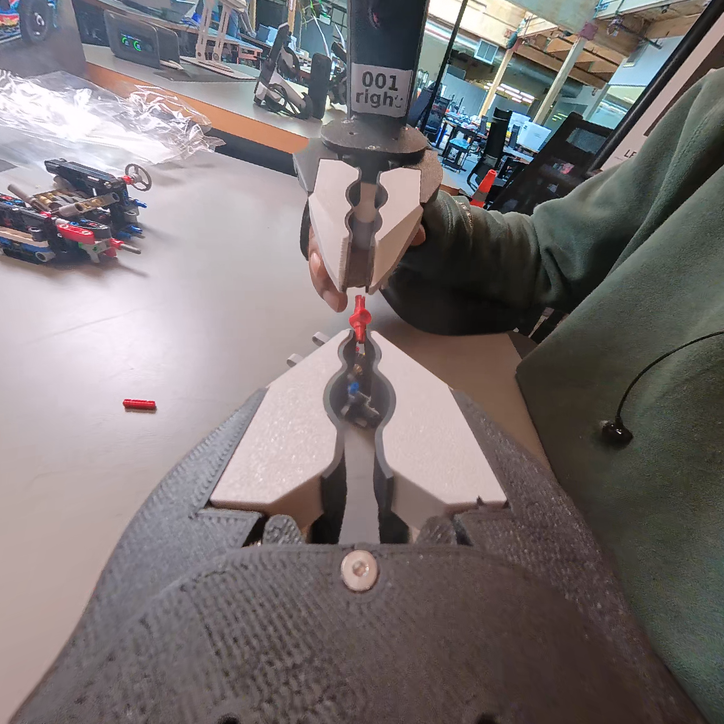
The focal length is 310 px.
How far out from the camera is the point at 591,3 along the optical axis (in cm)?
440.6

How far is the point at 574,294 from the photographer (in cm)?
31.9

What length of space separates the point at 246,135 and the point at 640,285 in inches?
24.02

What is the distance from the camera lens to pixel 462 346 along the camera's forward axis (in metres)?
0.32

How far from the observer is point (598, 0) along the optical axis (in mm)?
4380

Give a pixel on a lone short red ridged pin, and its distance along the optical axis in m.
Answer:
[139,404], 0.176 m

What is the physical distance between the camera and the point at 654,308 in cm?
20.7

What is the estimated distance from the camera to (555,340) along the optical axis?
0.893ft

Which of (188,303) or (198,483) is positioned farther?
(188,303)

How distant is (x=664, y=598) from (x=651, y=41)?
7735 mm

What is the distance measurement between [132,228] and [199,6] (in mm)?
4712

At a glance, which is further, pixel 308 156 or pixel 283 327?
pixel 283 327

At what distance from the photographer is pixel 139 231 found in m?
0.30

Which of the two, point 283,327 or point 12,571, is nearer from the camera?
point 12,571

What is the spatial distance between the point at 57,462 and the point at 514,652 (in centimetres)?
19.9

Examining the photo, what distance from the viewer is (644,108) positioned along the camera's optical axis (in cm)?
54.3

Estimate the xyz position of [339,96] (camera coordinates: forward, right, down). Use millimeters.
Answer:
(1051, -78, -920)

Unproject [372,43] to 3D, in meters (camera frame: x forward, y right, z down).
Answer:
(0.179, 0.006, -0.188)

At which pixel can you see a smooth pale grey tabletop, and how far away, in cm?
(195, 313), 24.6 cm
